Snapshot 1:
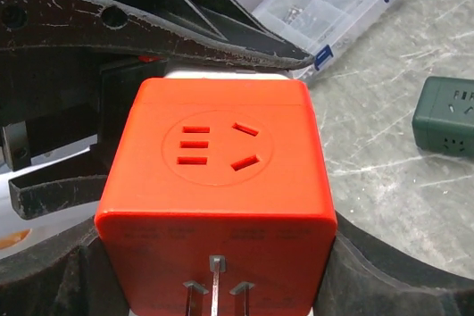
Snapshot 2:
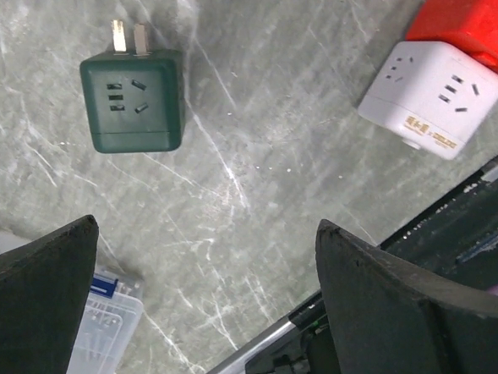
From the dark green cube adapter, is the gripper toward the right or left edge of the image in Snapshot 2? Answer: Right
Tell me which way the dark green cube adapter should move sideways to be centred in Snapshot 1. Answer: Left
